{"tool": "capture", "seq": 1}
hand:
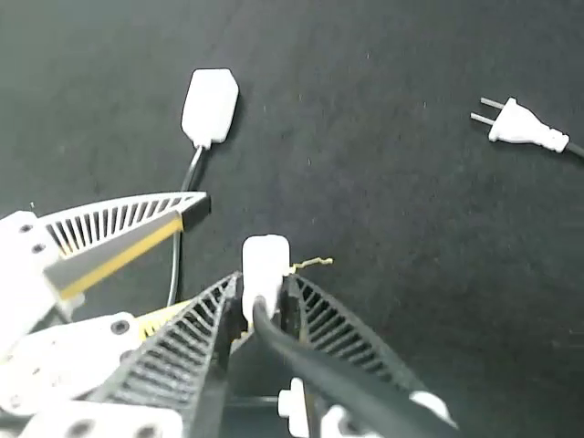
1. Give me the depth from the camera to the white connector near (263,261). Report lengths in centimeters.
12.3 centimetres
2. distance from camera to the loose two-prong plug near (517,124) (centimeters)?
22.9 centimetres
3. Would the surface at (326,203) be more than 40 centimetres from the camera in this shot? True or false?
False
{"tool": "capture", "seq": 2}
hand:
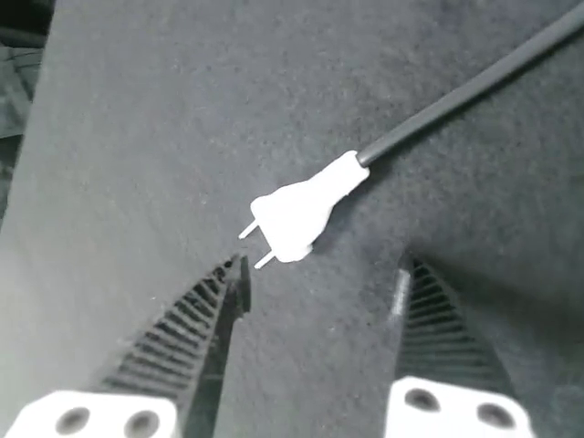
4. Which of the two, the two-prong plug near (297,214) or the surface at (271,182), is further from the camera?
The surface at (271,182)
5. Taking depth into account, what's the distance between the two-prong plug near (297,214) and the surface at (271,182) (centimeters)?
2.9 centimetres
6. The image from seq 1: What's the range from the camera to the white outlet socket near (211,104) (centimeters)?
28.0 centimetres
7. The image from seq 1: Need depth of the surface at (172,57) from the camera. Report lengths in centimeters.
32.0 centimetres
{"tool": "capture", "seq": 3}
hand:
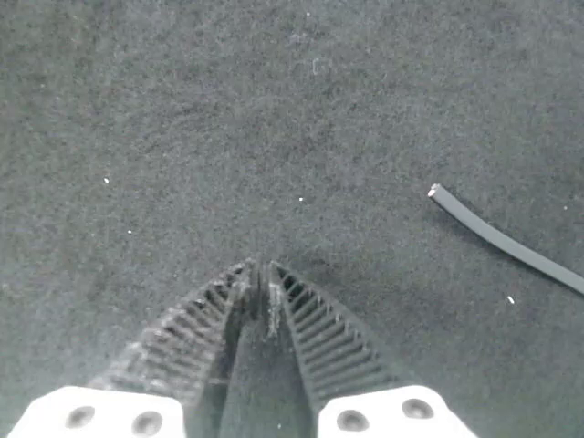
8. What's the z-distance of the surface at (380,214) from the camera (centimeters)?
14.1 centimetres
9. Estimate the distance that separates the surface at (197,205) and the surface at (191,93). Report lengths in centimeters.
3.9 centimetres
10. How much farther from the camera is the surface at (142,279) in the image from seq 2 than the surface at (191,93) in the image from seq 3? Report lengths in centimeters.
9.4 centimetres
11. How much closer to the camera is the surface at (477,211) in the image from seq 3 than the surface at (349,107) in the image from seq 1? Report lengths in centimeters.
12.5 centimetres
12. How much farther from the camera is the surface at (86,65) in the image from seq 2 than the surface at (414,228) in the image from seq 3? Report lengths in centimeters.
10.8 centimetres
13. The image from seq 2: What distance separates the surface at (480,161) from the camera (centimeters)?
10.5 centimetres
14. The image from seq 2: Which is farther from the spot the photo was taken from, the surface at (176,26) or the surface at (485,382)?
The surface at (176,26)
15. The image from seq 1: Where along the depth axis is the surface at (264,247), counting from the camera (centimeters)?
12.6 centimetres
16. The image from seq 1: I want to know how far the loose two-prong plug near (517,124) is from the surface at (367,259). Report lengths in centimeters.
11.1 centimetres
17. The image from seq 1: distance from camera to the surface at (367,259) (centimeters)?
23.5 centimetres
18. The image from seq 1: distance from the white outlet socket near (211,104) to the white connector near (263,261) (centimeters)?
18.4 centimetres
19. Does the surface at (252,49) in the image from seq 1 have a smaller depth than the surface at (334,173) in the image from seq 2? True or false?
False
